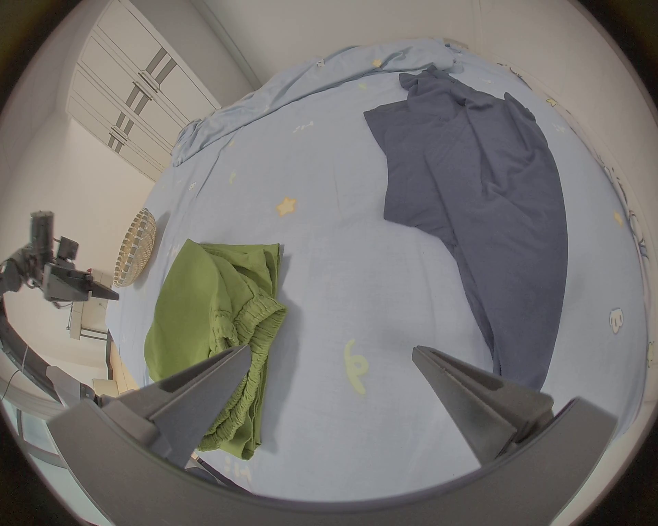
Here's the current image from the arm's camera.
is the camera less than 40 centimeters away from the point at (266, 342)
yes

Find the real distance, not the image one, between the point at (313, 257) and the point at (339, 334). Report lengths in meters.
Roughly 0.093 meters in a straight line.

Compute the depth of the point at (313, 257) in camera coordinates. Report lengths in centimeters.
21.1 centimeters or so.

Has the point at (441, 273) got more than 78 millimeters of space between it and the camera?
yes

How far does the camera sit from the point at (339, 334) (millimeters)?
Close to 169 millimeters.

